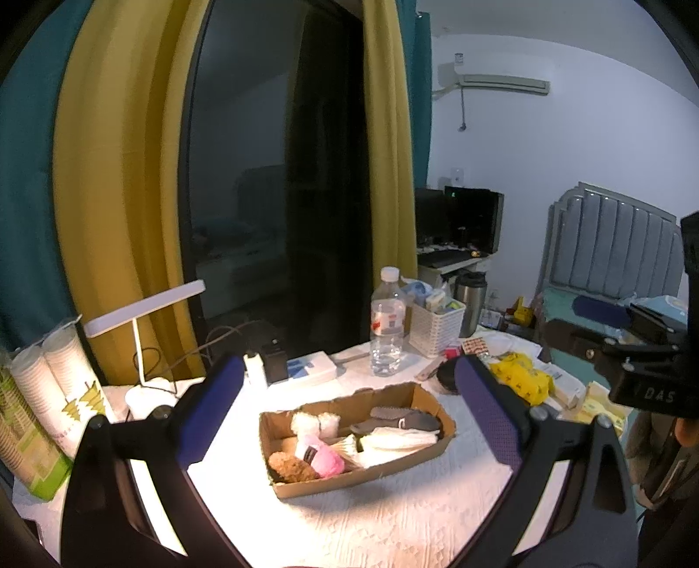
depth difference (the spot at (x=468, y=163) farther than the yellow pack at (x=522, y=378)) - 148.6 cm
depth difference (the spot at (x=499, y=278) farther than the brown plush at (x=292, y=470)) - 175.2 cm
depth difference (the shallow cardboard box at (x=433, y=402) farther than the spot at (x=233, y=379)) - 27.4 cm
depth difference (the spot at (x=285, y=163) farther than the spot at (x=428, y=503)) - 63.4 cm
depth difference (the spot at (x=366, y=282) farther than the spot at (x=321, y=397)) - 71.9 cm
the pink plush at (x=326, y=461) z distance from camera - 27.2 cm
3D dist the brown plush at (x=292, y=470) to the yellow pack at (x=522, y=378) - 44.3 cm
